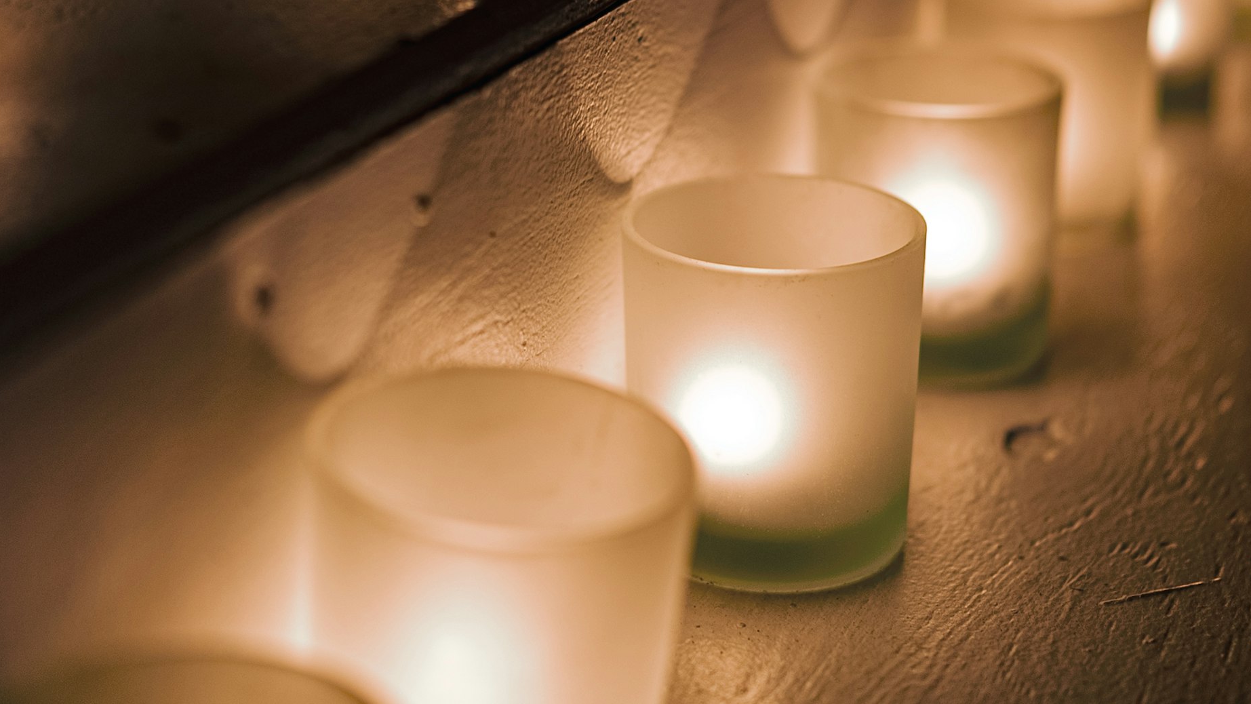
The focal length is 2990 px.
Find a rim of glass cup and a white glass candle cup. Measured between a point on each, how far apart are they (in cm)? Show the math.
Rim of glass cup: pixel (500, 530), depth ≈ 44.1 cm
White glass candle cup: pixel (782, 363), depth ≈ 53.1 cm
Difference in the image plane ≈ 4.8 cm
Depth difference = 53.1 − 44.1 = 9.0 cm
Total distance = √(difference in the image plane² + depth difference²) = √(4.8² + 9.0²) = 10.2 cm
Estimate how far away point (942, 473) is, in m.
0.596
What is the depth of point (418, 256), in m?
0.508
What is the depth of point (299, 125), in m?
0.466
